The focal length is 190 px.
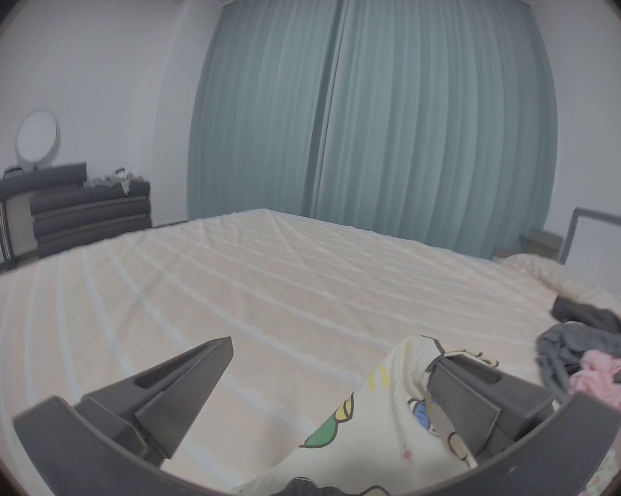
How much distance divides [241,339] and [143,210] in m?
2.12

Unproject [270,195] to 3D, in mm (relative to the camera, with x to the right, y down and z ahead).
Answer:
(-322, -426, 1485)

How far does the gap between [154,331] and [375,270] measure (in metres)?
0.49

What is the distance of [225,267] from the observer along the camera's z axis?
1.348 feet

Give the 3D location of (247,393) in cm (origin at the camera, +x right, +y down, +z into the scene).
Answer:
(-6.6, 15.0, 16.1)

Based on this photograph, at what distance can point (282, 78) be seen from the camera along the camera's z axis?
3.959ft

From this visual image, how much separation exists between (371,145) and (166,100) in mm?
2056

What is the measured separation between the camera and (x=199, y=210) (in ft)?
6.23

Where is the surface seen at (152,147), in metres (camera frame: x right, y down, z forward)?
(-1.586, -1.001, 1.426)

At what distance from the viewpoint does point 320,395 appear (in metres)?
0.17

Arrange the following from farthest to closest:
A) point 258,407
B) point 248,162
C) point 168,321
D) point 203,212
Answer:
point 203,212, point 248,162, point 168,321, point 258,407

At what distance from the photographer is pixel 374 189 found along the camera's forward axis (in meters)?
1.20

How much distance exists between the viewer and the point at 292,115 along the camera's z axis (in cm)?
126.3

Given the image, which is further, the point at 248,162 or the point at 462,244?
the point at 248,162

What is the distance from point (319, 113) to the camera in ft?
3.91

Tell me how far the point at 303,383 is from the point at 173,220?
2.35 m

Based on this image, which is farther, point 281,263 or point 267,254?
point 267,254

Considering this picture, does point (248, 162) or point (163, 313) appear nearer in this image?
point (163, 313)

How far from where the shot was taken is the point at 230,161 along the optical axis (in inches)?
62.20

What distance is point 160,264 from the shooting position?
14.57 inches

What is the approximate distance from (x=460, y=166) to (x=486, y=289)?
3.066 feet

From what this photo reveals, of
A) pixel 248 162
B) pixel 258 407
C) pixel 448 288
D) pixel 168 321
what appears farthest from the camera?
pixel 248 162

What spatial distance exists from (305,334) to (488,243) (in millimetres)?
1498
